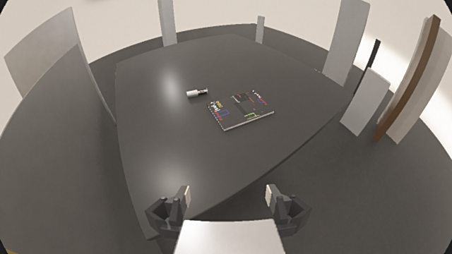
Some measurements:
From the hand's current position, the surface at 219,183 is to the left.
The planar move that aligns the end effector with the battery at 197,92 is 9.9 centimeters left and 12.3 centimeters up.
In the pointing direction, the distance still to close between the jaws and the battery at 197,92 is 36.4 centimeters.
